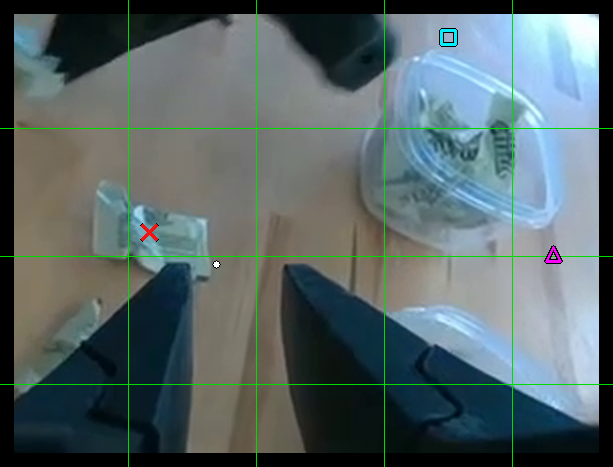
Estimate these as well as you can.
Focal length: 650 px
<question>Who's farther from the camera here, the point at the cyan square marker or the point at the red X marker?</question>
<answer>The point at the cyan square marker.</answer>
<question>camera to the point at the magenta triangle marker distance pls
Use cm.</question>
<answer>Approximately 40.1cm.</answer>
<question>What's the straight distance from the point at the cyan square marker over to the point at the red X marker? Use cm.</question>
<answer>Approximately 28.8cm.</answer>
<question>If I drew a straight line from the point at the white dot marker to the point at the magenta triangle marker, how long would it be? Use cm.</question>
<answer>Approximately 21.4cm.</answer>
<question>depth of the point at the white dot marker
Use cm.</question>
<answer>Approximately 27.9cm.</answer>
